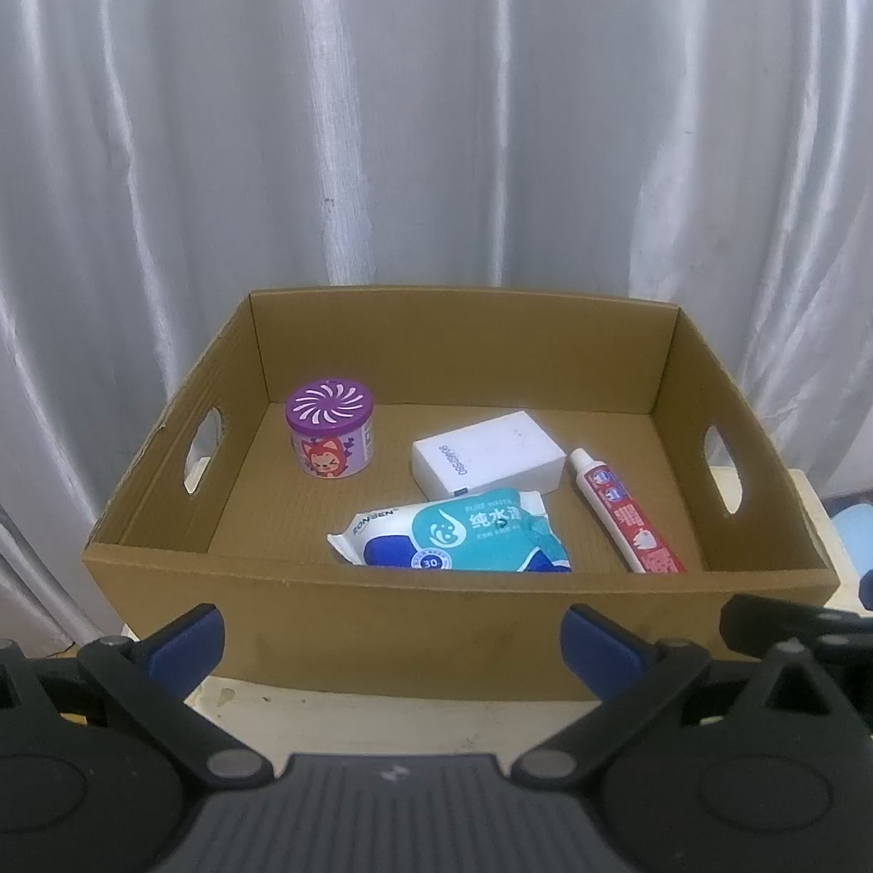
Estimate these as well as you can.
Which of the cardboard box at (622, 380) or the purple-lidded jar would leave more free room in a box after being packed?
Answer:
the purple-lidded jar
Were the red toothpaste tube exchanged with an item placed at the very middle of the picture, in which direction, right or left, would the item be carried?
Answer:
right
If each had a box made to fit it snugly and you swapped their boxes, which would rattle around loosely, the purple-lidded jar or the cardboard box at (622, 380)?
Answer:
the purple-lidded jar
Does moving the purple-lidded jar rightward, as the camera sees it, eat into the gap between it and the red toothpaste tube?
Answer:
yes
